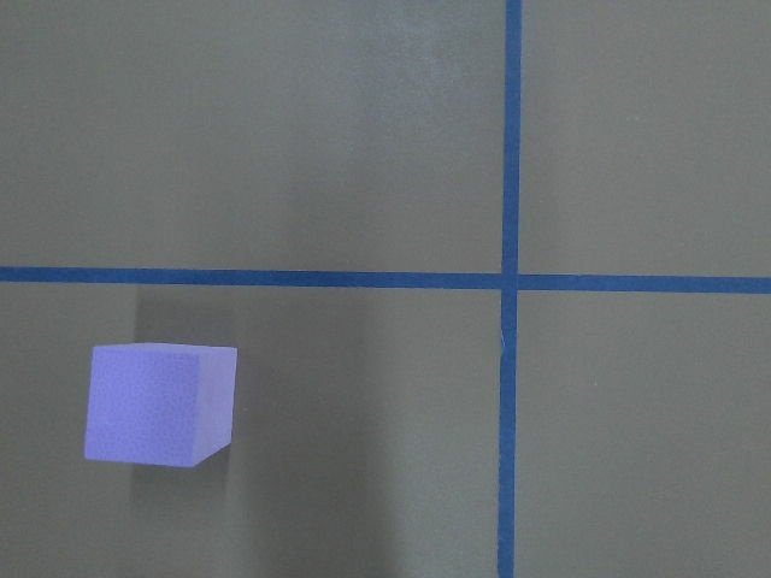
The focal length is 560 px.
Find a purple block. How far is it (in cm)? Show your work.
Position in the image: (158, 406)
Edge pixels: (88, 400), (232, 409)
Span in pixels = √((232 − 88)² + (409 − 400)²) = 144 px
True span ≈ 8.1 cm
Distance from the camera = focal length × true span / span in pixels = 560 × 8.1 / 144 = 31.5 cm
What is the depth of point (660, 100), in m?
0.350
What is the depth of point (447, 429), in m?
0.349
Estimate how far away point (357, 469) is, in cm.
35.1
